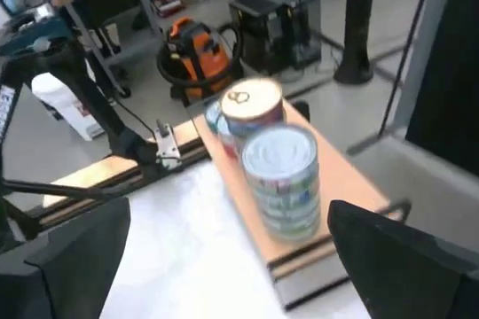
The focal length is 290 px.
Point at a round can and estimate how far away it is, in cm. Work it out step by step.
Position in the image: (252, 100)
Endpoints: (225, 116), (281, 92)
Span in pixels = √((281 − 225)² + (116 − 92)²) = 61 px
Physical span ≈ 8.0 cm
Depth = focal length × physical span ÷ span in pixels = 290 × 8.0 ÷ 61 = 38.0 cm
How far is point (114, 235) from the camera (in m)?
0.092
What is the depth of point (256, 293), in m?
0.521
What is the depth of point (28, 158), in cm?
267.7
